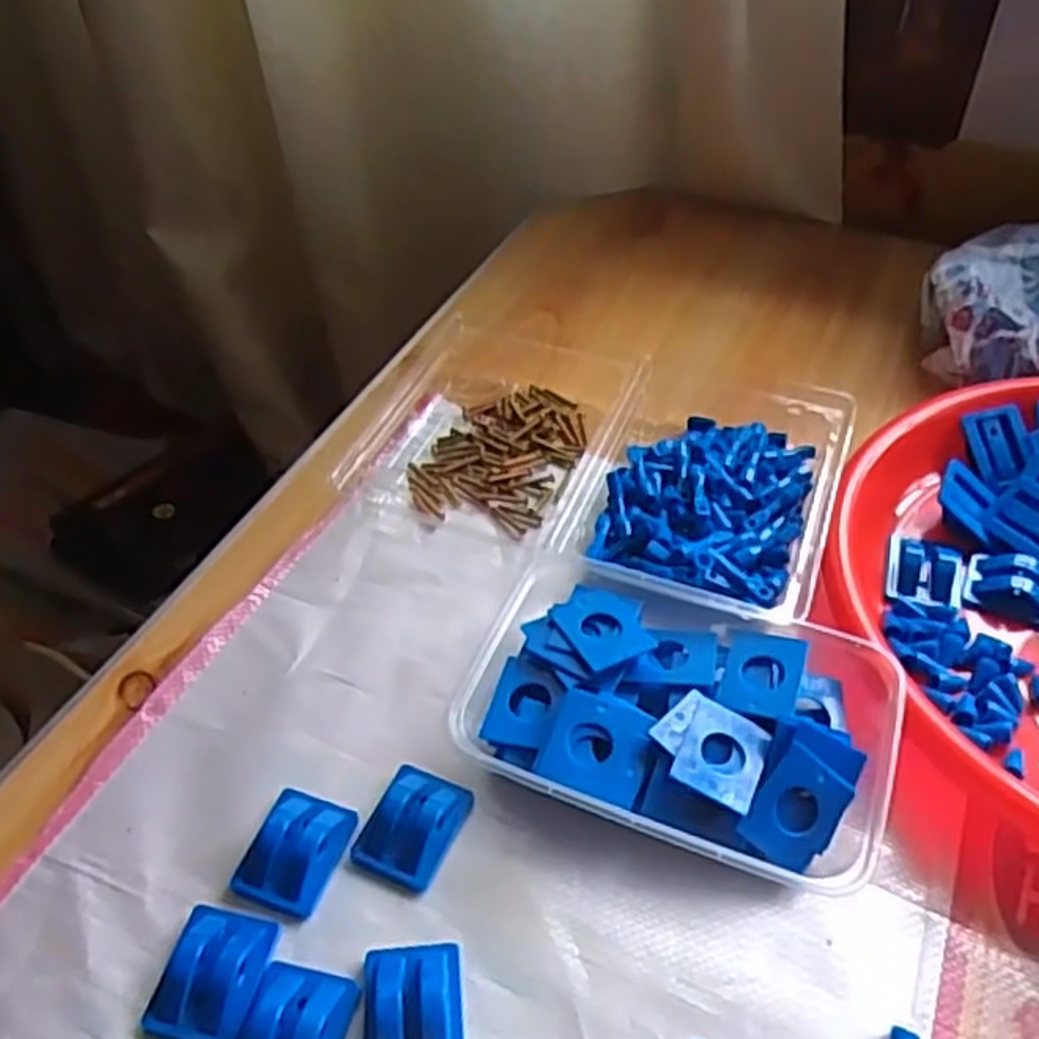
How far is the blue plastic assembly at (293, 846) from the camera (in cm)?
36.8
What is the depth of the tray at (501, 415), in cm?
54.3
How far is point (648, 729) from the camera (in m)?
0.38
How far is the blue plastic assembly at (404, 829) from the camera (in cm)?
37.9
